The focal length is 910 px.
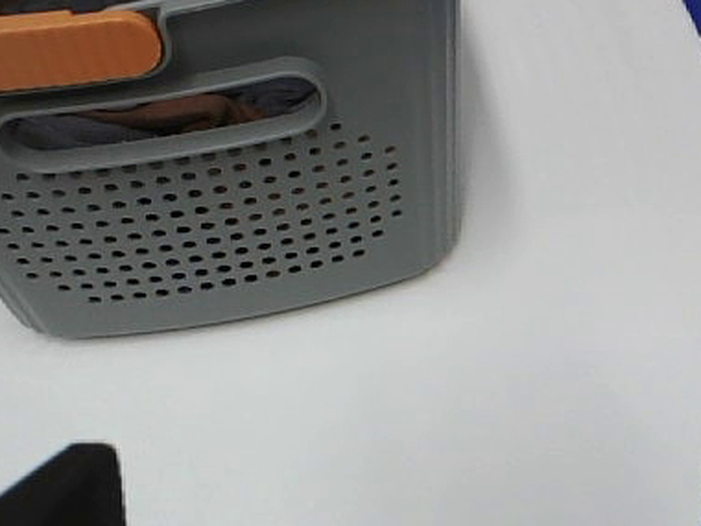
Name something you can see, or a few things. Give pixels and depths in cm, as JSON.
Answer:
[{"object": "grey basket", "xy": [214, 216], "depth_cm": 39.1}]

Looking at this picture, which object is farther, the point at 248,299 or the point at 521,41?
the point at 521,41

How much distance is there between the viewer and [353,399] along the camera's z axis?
1.385 ft

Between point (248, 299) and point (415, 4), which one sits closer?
point (415, 4)

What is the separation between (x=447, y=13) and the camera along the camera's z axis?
0.34 m

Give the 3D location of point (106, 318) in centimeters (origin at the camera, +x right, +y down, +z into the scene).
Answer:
(-11.5, 2.6, 44.2)

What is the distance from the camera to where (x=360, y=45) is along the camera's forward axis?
0.33 m

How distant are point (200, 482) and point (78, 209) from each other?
0.13 metres

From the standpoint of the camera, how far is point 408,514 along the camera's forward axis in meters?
0.38

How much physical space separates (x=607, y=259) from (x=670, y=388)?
8.0cm

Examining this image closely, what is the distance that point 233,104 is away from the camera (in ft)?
1.20

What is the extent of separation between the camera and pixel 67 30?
0.30 meters

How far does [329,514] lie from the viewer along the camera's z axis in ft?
1.27

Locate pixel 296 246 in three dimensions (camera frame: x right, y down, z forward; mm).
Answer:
(-24, -8, 414)

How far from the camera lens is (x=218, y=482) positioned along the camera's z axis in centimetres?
40.4

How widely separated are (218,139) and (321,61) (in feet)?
0.17

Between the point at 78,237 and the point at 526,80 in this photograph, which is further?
the point at 526,80

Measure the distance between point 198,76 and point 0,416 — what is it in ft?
0.69
